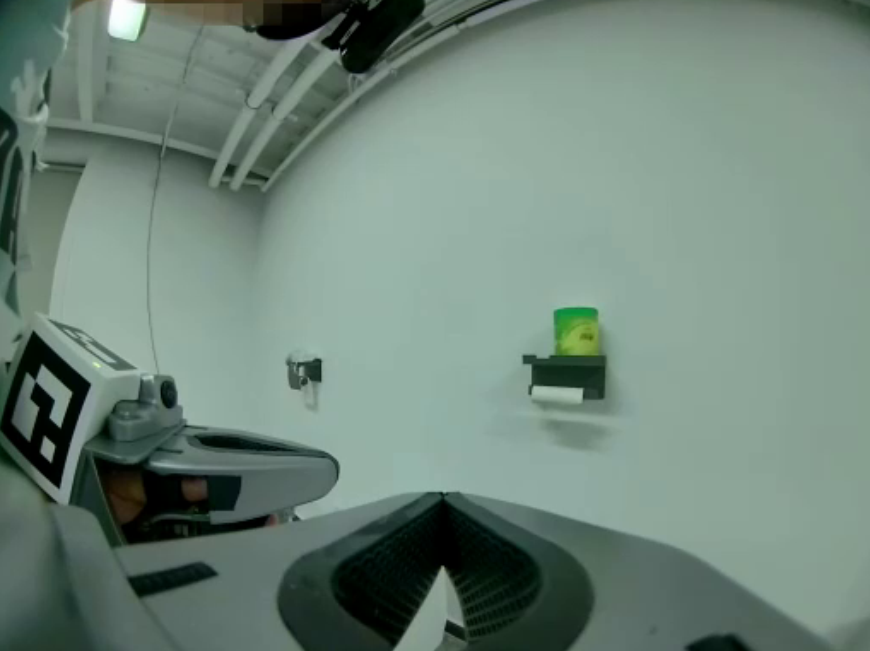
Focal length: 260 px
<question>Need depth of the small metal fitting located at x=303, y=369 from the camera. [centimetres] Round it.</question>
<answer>Estimated at 115 cm.</answer>
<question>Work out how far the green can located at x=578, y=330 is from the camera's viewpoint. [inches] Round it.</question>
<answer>18 in, roughly.</answer>
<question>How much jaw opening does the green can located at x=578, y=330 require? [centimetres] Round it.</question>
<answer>Something like 9 cm.</answer>
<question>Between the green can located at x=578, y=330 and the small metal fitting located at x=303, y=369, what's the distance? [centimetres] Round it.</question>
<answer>About 117 cm.</answer>
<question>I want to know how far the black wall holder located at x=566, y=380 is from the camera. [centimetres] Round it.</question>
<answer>Maybe 51 cm.</answer>
